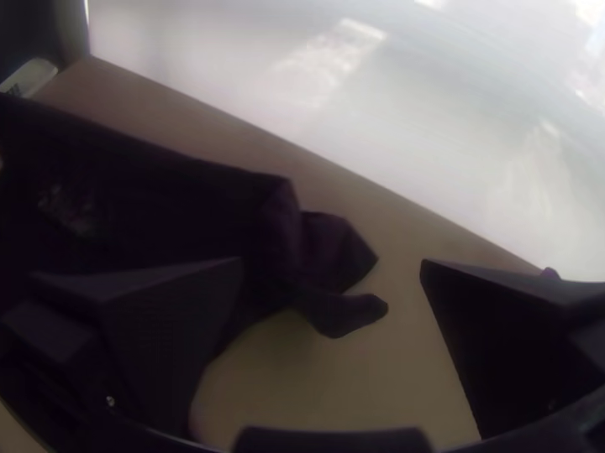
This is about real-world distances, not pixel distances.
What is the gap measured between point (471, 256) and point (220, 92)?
552 mm

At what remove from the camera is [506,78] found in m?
0.27

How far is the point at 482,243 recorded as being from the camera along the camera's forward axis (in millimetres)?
334

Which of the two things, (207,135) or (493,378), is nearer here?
(493,378)

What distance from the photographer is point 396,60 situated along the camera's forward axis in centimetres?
33.7

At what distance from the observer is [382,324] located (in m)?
0.27

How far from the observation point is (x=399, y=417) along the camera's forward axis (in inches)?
8.66

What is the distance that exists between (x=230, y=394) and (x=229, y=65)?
0.53 meters

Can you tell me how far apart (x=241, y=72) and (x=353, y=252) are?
403mm

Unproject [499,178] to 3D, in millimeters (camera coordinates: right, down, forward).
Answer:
(313, -70, 378)

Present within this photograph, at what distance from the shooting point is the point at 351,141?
47.8 centimetres

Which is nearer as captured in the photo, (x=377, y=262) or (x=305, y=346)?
(x=305, y=346)

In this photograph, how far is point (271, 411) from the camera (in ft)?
0.71

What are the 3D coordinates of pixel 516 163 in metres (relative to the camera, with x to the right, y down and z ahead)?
(0.325, -0.089, 0.345)

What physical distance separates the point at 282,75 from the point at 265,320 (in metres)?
0.39

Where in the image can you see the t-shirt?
(141, 210)

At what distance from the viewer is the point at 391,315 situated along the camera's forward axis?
276 millimetres

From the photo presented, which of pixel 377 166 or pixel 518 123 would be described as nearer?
pixel 518 123
